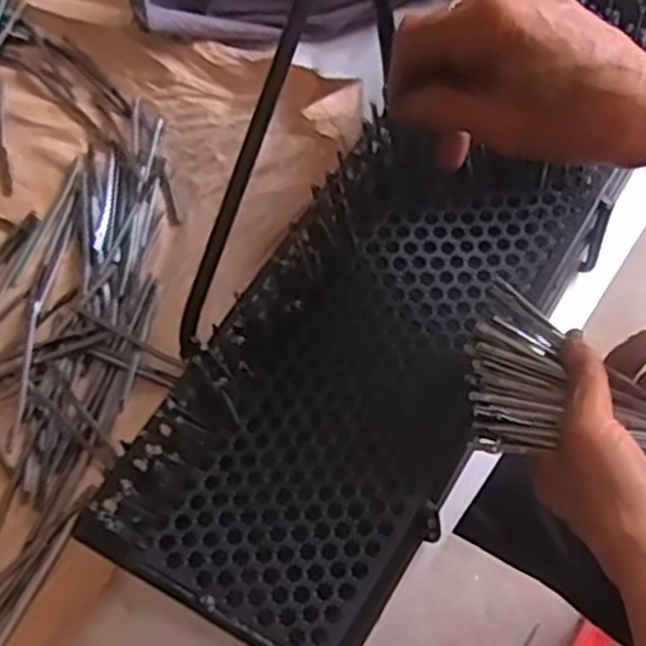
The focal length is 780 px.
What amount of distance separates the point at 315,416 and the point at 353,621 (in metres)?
0.105

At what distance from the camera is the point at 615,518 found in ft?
0.980

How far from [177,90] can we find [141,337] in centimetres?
19.7

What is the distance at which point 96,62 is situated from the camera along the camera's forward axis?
644mm

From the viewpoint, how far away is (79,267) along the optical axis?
22.15 inches

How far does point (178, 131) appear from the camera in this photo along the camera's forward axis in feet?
1.976

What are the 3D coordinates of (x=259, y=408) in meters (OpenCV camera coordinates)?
(-0.031, 0.046, 0.416)

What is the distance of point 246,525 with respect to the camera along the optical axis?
15.25 inches

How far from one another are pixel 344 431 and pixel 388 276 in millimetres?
88

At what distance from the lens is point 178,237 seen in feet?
1.848

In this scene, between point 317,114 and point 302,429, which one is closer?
point 302,429

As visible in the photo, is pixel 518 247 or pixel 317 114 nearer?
pixel 518 247

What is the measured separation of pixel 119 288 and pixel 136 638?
0.223 m

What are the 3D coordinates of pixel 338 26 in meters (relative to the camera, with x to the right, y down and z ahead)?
(0.016, -0.222, 0.617)

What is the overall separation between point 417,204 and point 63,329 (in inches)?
9.71

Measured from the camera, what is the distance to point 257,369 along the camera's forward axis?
420mm

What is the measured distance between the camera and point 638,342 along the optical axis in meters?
0.367

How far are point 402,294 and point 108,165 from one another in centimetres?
27.3

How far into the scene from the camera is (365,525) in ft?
1.246

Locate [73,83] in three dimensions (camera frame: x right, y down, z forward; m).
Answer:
(-0.179, -0.175, 0.645)
